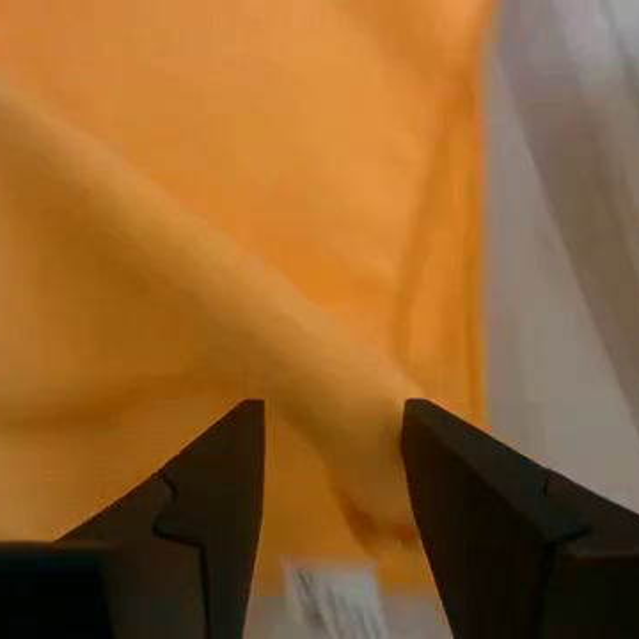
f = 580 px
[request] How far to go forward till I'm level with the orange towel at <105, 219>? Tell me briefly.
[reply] 3.5 cm forward.
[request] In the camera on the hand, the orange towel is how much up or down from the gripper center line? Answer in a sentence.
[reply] Moving 3.2 cm up aligns it.
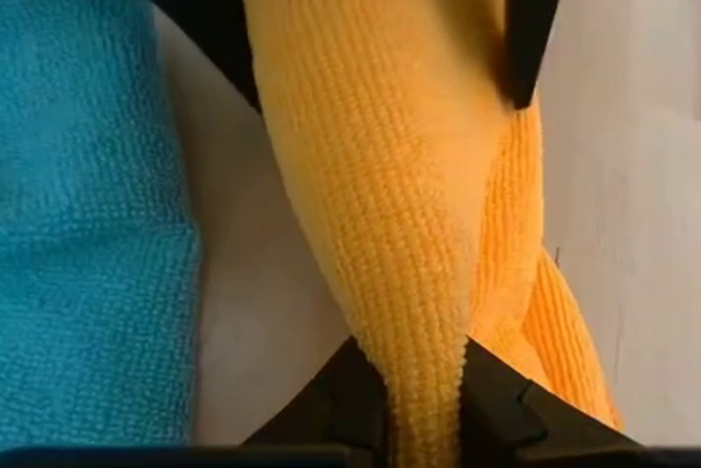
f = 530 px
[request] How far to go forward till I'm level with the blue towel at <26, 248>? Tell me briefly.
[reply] 1.3 cm forward.
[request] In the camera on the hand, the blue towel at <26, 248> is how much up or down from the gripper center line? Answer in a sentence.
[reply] Moving 1.4 cm up aligns it.
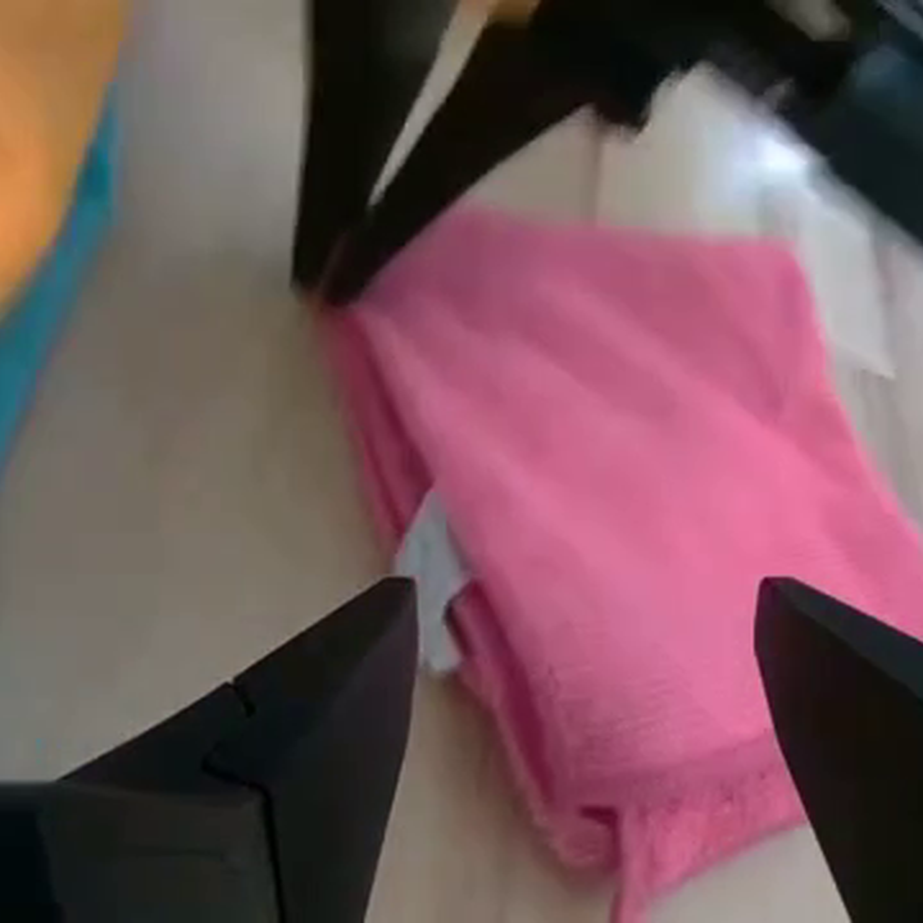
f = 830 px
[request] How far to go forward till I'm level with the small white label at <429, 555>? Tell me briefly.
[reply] 4.9 cm forward.
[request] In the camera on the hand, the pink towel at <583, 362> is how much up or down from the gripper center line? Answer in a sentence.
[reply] Moving 0.6 cm up aligns it.
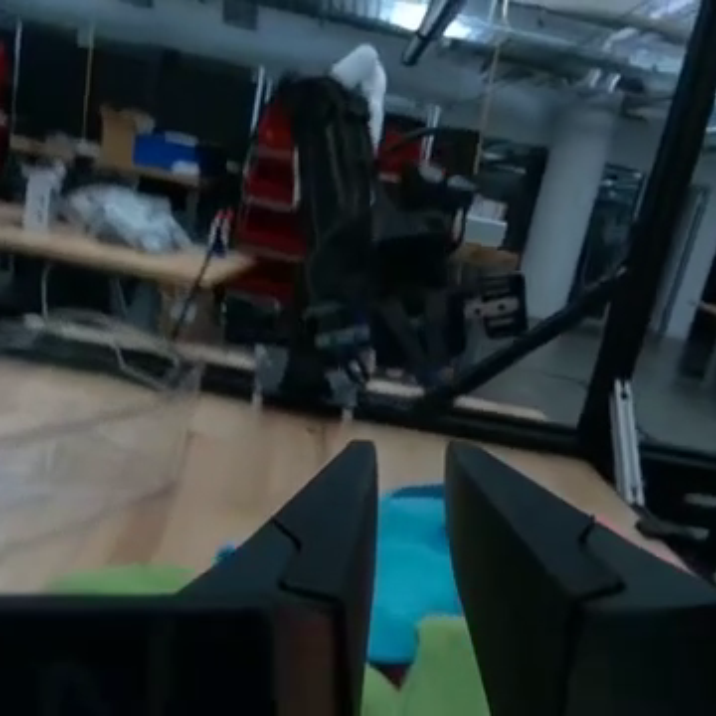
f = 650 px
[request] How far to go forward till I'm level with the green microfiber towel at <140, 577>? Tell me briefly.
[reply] 19.2 cm forward.
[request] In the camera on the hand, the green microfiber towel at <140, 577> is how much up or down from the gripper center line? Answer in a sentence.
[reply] Moving 17.4 cm down aligns it.
